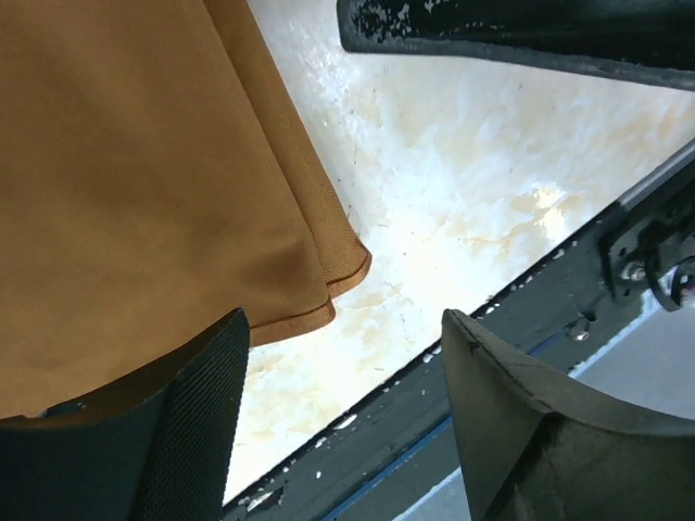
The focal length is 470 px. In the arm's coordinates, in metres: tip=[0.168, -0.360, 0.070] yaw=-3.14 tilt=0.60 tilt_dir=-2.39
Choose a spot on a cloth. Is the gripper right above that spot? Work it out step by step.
Cloth: at (109, 205)
Spot straight below the gripper: (297, 265)
Gap right in the image: about -0.060 m
Gap up in the image: about 0.030 m
Image right, in the arm's axes = (cos(yaw), sin(yaw)) = (cos(-3.14), sin(-3.14)) = (-1.000, -0.002)
Image up, in the arm's axes = (-sin(yaw), cos(yaw)) = (0.002, -1.000)
Move = gap right * image right + gap up * image up = -0.060 * (-1.000, -0.002) + 0.030 * (0.002, -1.000) = (0.060, -0.030) m
New position = tip + move = (0.168, -0.360) + (0.060, -0.030) = (0.228, -0.390) m
Distance to move = sqrt(0.060^2 + (-0.030)^2) = 0.067 m
Lined up (within 0.02 m)? 0.067 >= 0.02, so no
